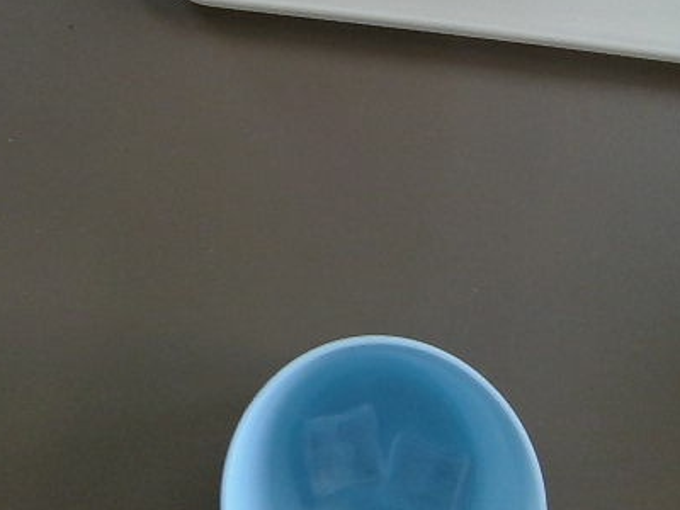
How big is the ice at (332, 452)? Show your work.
Physical size ≈ 2.5 cm
Opposite edges: (304, 458), (378, 443)
Size in pixels = √((378 - 304)² + (458 - 443)²) = 76 px
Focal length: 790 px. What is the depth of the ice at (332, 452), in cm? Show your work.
Distance = focal length · physical size / size in pixels = 790 · 2.5 / 76 = 26.0 cm
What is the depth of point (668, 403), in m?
0.26
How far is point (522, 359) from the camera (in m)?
0.27
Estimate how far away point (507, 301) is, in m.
0.28
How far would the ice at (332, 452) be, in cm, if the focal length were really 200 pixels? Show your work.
Distance = focal length · physical size / size in pixels = 200 · 2.5 / 76 = 6.6 cm
